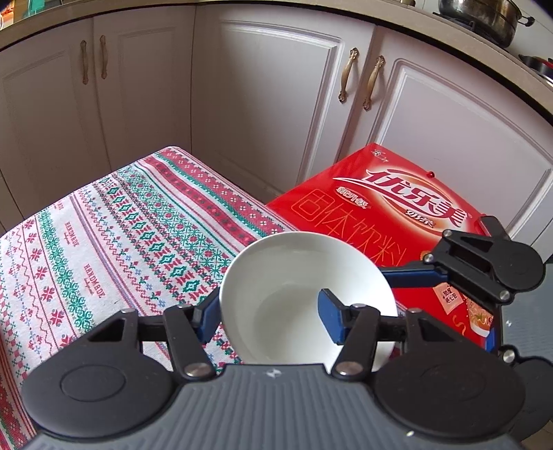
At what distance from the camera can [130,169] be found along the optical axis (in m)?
0.29

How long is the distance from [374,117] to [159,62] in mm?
712

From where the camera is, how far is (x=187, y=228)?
237 mm

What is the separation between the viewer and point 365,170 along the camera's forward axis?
0.38 metres

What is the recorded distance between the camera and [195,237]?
0.760 feet

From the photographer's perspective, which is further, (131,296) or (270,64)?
(270,64)

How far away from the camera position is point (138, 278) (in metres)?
0.19

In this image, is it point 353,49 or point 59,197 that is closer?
point 353,49

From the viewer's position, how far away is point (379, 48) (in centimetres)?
42.9

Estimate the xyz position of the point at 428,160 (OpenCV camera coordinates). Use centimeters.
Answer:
(36.2, -16.9, 50.5)

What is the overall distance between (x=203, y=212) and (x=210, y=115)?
77.7cm

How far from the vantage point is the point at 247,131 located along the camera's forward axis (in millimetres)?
813

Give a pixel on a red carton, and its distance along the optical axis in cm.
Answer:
(397, 208), 33.1 cm

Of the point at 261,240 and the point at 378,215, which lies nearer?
the point at 261,240

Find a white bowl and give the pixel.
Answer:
(293, 269)

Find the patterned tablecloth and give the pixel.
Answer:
(121, 242)

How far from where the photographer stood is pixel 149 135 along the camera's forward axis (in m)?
0.84

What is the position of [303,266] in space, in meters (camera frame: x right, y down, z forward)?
(0.021, 0.023, 0.180)

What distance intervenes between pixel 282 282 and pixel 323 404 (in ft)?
0.42

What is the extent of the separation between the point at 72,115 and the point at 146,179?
0.60 meters
